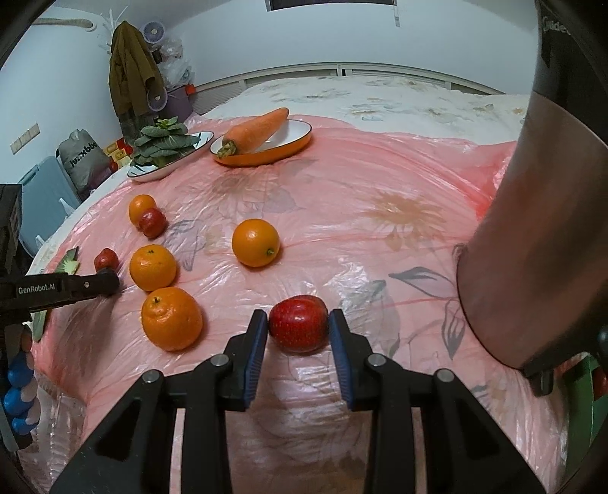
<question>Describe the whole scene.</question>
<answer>A black two-fingered gripper reaches over a table covered with a pink, flower-patterned plastic sheet. Oranges and round red fruits are spread across the table, with a carrot and leafy greens on plates farther back. A large metallic container stands on the right, and clothing and bags are visible by the wall in the background.</answer>
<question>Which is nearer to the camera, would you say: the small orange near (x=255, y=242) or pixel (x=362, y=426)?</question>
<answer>Pixel (x=362, y=426)</answer>
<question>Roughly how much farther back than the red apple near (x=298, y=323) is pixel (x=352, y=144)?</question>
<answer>Roughly 19.2 cm</answer>
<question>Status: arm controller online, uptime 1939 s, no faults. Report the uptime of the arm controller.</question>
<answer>1939 s</answer>
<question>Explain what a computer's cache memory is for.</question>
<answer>Cache memory keeps frequently used data close to the processor so it can be reached faster than from main memory.</answer>
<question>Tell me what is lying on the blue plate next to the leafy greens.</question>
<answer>The plate beside the leafy greens is orange and white rather than blue, and a carrot is lying on it.</answer>
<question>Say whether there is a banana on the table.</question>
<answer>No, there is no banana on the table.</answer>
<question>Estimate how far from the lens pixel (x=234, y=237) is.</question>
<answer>Roughly 17.5 cm</answer>
